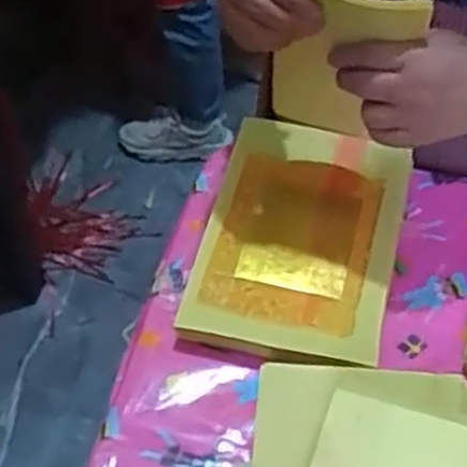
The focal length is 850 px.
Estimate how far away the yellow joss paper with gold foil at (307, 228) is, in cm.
72.3
